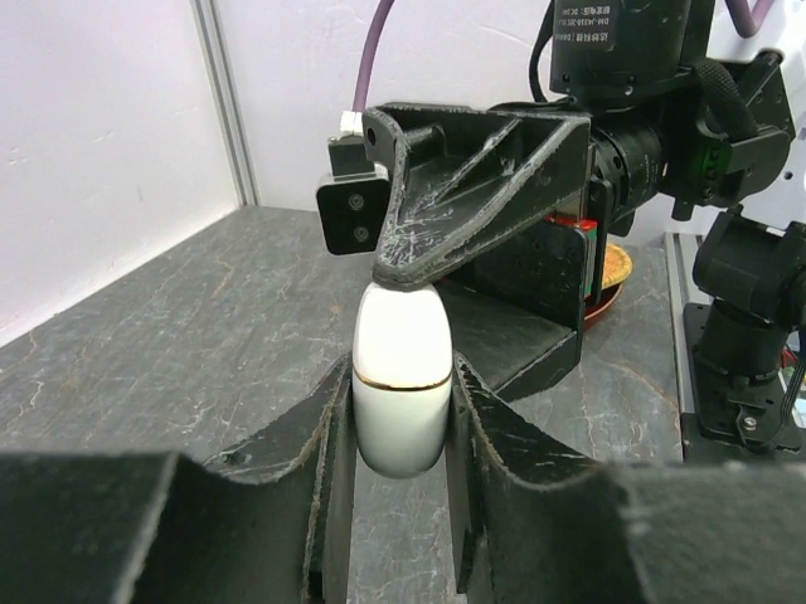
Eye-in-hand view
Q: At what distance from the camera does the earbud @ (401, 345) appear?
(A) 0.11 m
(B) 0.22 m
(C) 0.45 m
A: (A)
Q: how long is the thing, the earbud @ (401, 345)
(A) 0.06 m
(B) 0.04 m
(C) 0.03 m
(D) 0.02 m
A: (B)
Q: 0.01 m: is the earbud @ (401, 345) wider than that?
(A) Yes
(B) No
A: (A)
